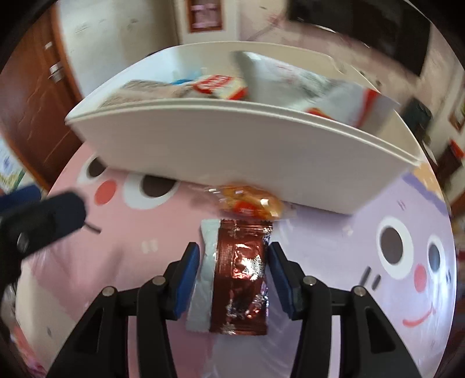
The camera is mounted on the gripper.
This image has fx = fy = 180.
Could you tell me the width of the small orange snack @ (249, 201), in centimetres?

Approx. 2 centimetres.

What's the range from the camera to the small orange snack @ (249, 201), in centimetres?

Approx. 12 centimetres.

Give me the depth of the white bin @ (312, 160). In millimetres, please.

Approx. 92 millimetres.

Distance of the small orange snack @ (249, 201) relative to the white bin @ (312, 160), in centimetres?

Approx. 5 centimetres.

